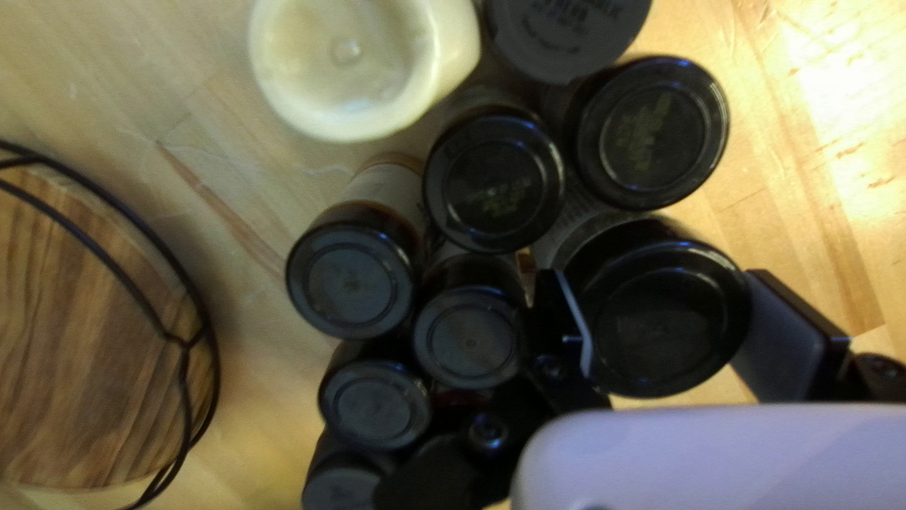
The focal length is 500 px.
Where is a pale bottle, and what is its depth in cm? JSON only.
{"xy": [364, 61], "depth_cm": 11.0}
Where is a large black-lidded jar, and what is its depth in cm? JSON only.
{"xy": [660, 316], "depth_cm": 14.8}
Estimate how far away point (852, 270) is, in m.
0.270
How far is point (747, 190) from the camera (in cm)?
25.4
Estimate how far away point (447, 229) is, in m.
0.154
